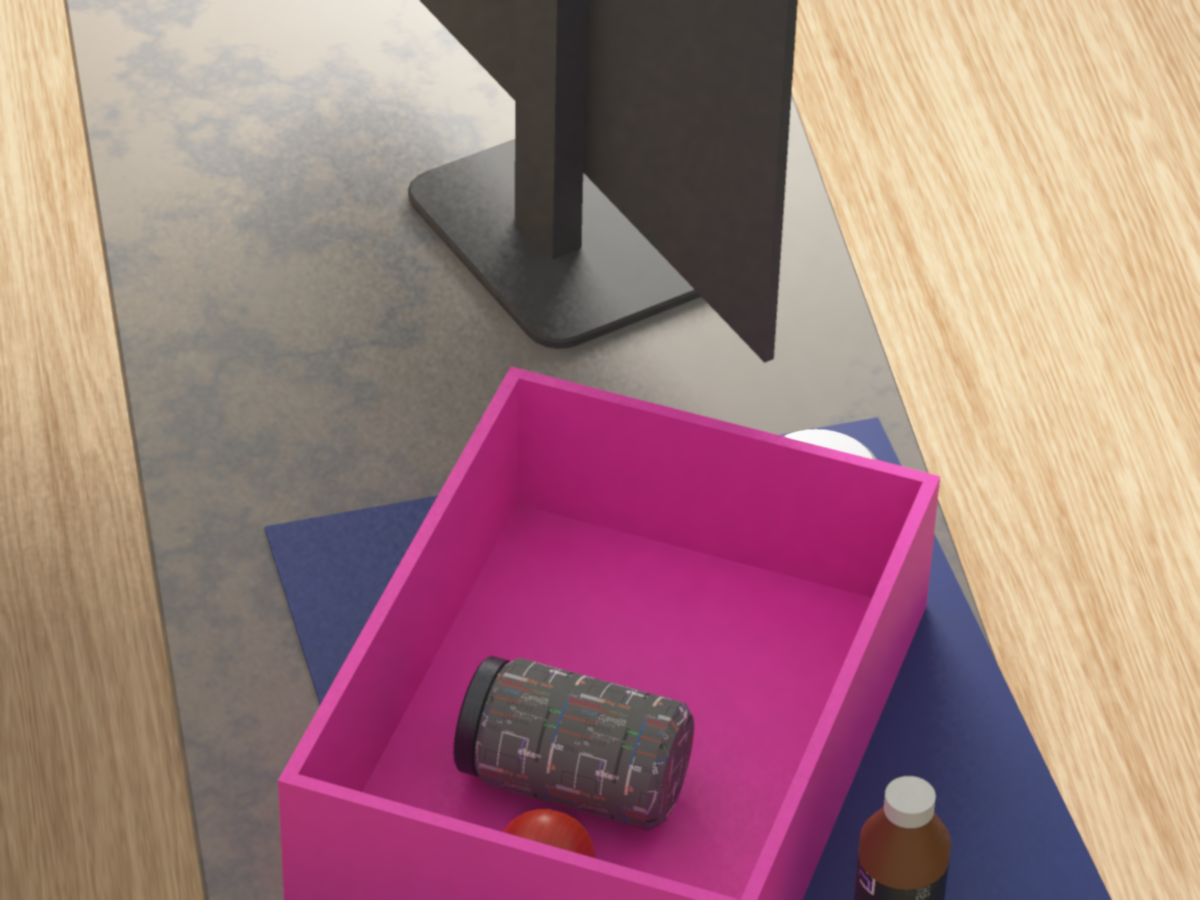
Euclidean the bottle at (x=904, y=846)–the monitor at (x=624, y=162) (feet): 2.1
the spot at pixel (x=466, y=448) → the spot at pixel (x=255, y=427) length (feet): 0.8
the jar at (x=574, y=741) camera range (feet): 8.4
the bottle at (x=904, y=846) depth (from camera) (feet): 8.0
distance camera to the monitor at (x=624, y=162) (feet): 9.5
